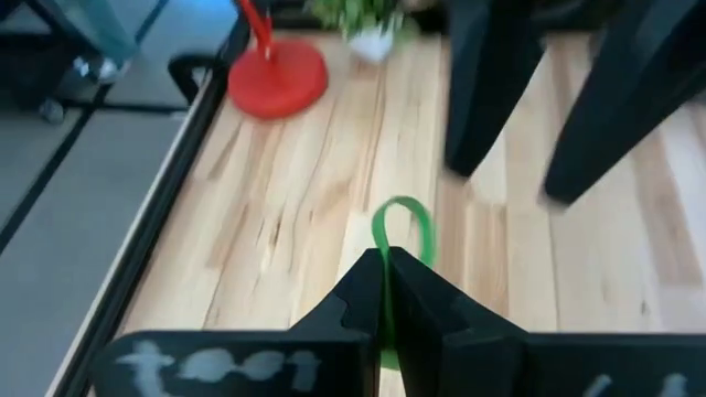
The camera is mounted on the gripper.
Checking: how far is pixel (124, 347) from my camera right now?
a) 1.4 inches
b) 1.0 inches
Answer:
a
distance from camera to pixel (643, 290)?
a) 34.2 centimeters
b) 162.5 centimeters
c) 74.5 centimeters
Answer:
a
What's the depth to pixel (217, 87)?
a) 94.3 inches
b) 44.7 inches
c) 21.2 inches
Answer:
c
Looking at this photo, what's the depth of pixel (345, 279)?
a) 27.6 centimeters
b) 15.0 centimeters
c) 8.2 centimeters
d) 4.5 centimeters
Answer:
c
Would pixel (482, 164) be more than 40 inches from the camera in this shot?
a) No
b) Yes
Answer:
a
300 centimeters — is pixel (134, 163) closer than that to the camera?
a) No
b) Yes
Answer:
b
